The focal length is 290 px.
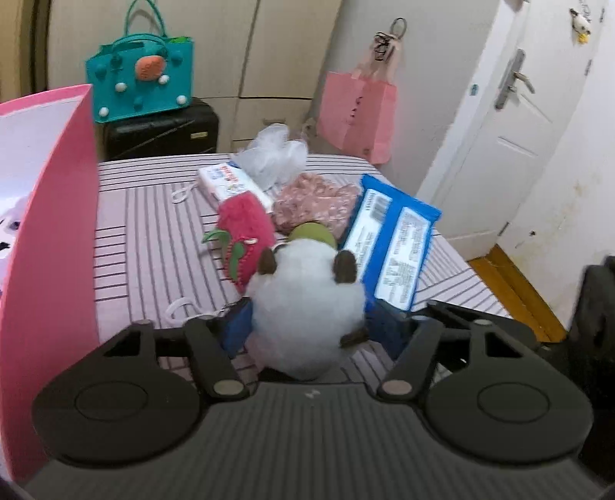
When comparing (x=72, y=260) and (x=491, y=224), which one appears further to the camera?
(x=491, y=224)

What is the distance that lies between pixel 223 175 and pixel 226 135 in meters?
0.902

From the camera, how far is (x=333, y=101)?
0.934m

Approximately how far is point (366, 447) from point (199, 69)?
1.047 m

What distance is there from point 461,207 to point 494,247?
77.1cm

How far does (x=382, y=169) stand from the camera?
0.918 meters

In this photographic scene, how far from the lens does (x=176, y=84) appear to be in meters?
0.642

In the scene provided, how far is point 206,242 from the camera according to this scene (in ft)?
0.757

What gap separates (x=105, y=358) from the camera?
0.199ft

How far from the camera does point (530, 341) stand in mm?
121

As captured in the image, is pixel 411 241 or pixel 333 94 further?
pixel 333 94

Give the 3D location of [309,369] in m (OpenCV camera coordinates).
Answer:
(0.000, 0.068, 0.137)

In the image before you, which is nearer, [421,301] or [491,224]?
[421,301]

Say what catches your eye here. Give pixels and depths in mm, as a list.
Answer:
- white plush (308, 300): 131 mm

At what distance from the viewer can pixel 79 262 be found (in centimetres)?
13.3

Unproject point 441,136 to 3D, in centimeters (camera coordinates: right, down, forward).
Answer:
(36.4, -28.0, 70.6)

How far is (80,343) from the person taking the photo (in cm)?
10.2

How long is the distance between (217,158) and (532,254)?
1698 mm
